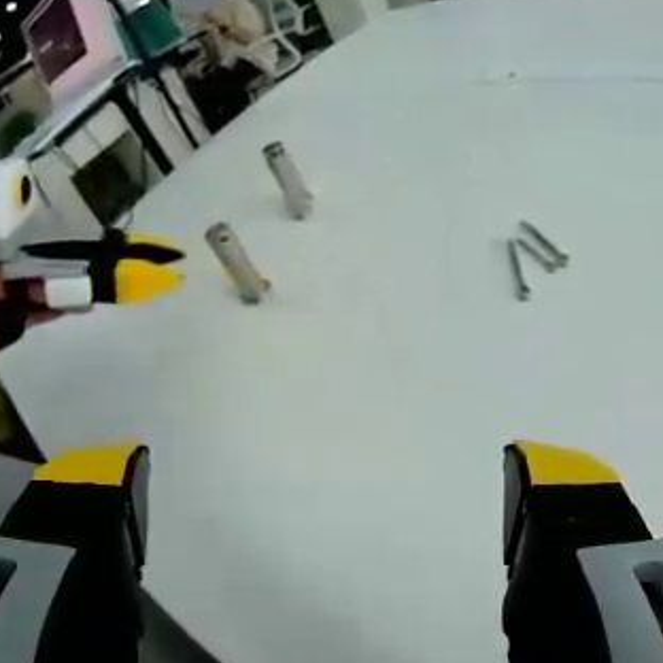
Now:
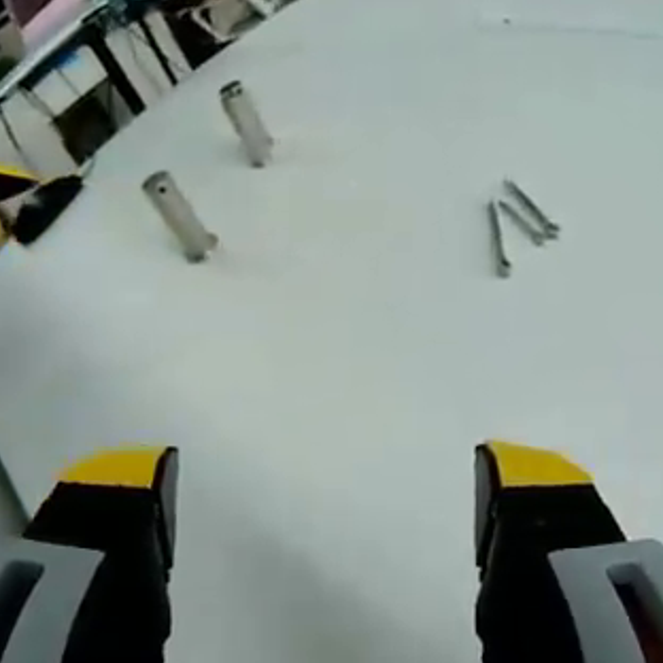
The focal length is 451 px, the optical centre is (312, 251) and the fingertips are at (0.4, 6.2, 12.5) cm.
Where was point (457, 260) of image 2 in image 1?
[478, 295]
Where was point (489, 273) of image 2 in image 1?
[510, 301]
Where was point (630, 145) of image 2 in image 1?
[624, 183]
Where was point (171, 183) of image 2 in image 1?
[231, 233]
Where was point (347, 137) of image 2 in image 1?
[379, 191]
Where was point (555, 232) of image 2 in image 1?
[565, 261]
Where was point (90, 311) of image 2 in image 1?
[154, 351]
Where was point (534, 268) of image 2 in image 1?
[549, 296]
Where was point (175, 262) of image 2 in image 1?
[232, 305]
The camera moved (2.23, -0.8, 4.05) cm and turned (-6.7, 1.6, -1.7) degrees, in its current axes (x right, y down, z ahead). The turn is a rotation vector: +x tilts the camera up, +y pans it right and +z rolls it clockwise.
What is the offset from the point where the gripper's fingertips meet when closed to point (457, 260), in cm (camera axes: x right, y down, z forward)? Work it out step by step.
In image 1: (478, 295)
Lens distortion: too large to triangulate
Estimated depth ≈ 21.7 cm
Right of the camera ≈ 7.2 cm
Down from the camera ≈ 0.5 cm
From the fingertips = (right, down, depth) - fingertips = (7.2, 0.5, 21.7) - (0.4, 6.2, 12.5) = (6.8, -5.7, 9.2) cm
Is that point where the fingertips would close? no
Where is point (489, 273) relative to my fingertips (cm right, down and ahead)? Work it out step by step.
In image 1: (510, 301)
Lens distortion: too large to triangulate
Estimated depth ≈ 20.4 cm
Right of the camera ≈ 8.5 cm
Down from the camera ≈ 1.1 cm
From the fingertips = (right, down, depth) - fingertips = (8.5, 1.1, 20.4) - (0.4, 6.2, 12.5) = (8.1, -5.1, 7.9) cm
Is that point where the fingertips would close? no
